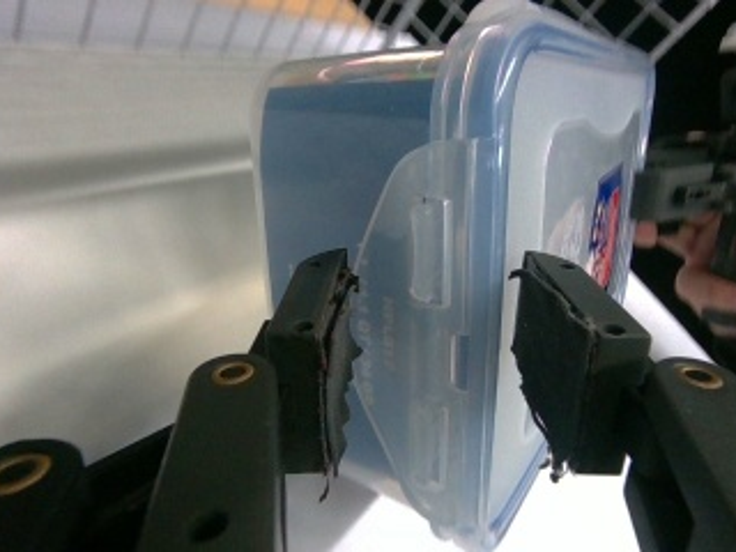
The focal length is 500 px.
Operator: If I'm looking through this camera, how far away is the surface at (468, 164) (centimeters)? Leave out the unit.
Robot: 9.1
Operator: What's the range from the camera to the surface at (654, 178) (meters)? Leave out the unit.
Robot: 0.221
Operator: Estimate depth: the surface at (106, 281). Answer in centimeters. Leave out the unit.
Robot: 16.6
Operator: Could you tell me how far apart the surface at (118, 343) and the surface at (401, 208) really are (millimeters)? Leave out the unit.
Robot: 105
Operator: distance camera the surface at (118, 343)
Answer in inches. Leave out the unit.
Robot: 6.1
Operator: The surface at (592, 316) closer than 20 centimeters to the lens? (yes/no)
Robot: yes
